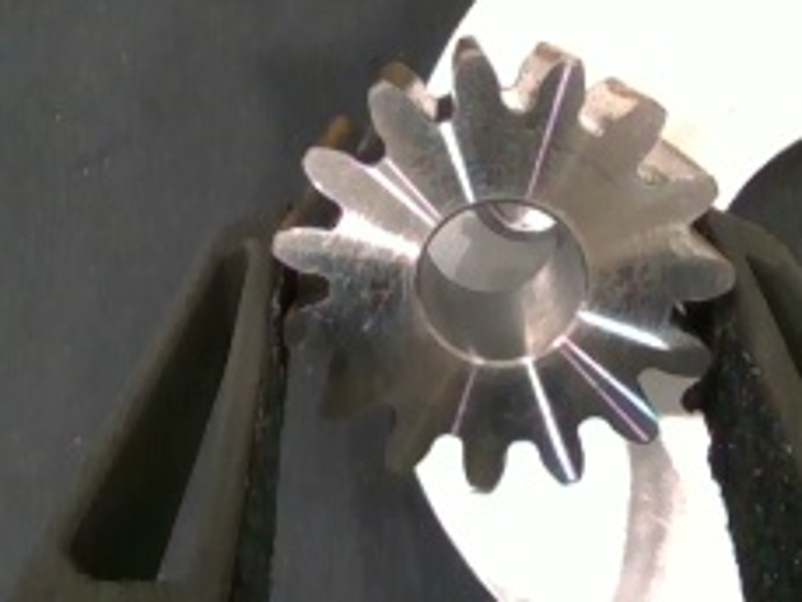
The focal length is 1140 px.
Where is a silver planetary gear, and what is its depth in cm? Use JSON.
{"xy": [513, 257], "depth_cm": 10.8}
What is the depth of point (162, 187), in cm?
16.0
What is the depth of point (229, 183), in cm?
16.0
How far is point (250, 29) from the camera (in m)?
0.156
